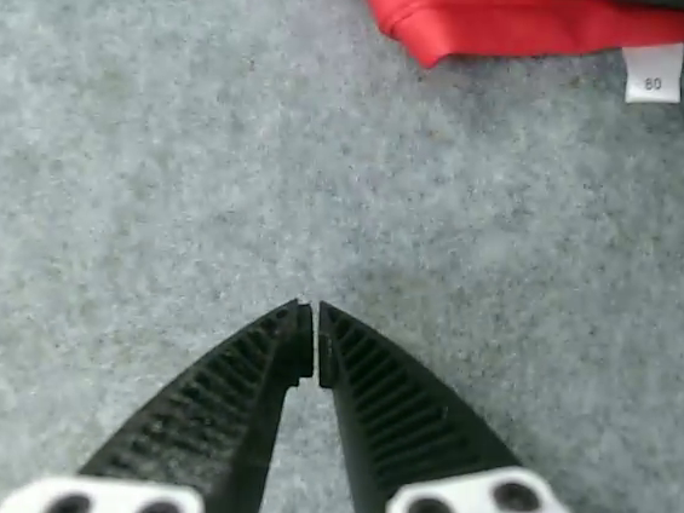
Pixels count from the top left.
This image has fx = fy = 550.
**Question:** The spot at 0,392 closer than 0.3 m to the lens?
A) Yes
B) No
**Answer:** A) Yes

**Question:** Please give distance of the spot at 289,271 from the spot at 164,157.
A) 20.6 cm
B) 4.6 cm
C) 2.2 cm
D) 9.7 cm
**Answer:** B) 4.6 cm

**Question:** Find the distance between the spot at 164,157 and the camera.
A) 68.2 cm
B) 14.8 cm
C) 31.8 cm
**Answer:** B) 14.8 cm

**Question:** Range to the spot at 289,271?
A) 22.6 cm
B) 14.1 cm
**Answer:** B) 14.1 cm

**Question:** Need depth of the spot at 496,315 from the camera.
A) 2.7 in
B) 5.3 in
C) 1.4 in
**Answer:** B) 5.3 in

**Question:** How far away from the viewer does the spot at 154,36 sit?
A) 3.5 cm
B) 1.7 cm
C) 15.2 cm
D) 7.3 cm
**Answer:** C) 15.2 cm

